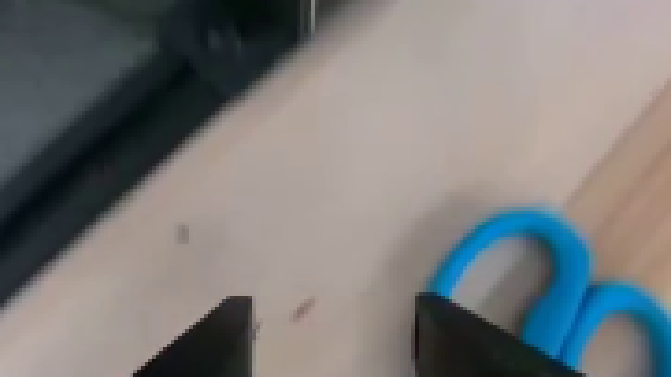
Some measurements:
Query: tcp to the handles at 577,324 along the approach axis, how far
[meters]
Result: 0.017
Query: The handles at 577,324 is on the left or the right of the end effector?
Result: right
